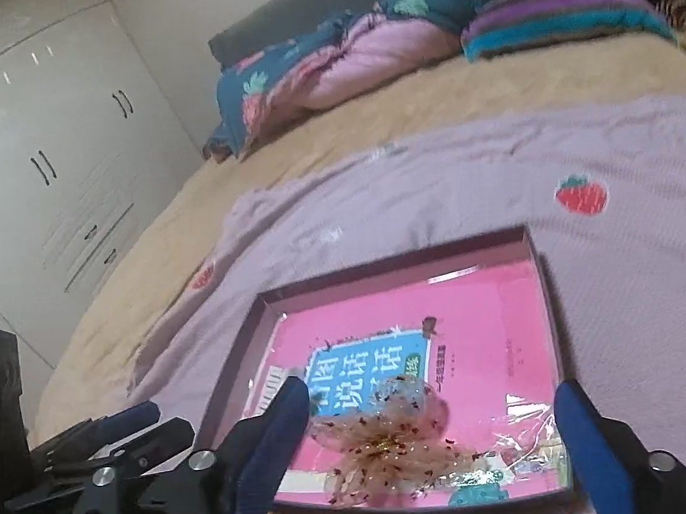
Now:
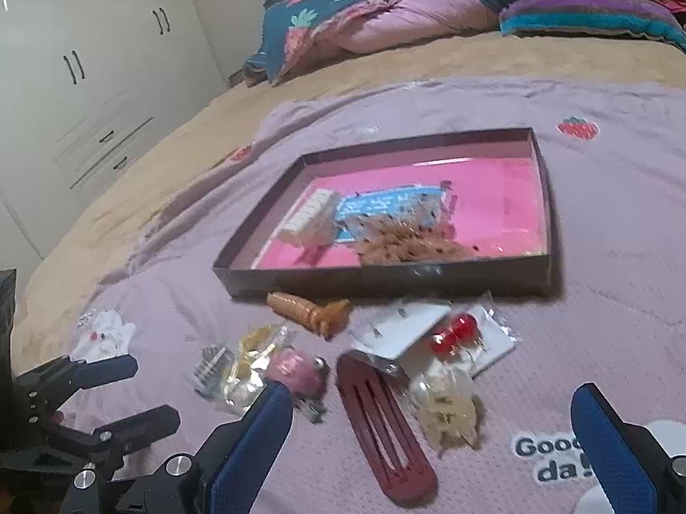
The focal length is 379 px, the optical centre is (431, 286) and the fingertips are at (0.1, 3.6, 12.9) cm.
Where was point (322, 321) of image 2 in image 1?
out of view
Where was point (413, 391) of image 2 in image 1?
out of view
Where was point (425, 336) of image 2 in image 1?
out of view
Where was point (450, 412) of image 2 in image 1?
out of view
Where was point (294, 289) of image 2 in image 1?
[279, 510]
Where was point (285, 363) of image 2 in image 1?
out of view
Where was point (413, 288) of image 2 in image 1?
out of view
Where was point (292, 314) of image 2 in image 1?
out of view
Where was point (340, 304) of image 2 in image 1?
out of view
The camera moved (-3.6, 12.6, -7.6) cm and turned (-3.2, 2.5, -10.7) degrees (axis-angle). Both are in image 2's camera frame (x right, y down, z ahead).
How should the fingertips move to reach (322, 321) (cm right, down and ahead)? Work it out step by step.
Same point in image 1: out of view, so can't triangulate
Depth ≈ 28.2 cm
Right of the camera ≈ -8.4 cm
Down from the camera ≈ 2.7 cm
From the fingertips = (right, down, depth) - fingertips = (-8.4, 2.7, 28.2) - (0.1, 3.6, 12.9) = (-8.5, -0.9, 15.3) cm
Would closing now pinch that exact spot? no
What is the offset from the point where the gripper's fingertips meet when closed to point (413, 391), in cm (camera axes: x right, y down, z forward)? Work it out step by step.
Same point in image 1: out of view, so can't triangulate
Depth ≈ 21.7 cm
Right of the camera ≈ -1.0 cm
Down from the camera ≈ 6.2 cm
From the fingertips = (right, down, depth) - fingertips = (-1.0, 6.2, 21.7) - (0.1, 3.6, 12.9) = (-1.1, 2.6, 8.8) cm
Would closing now pinch that exact spot? no
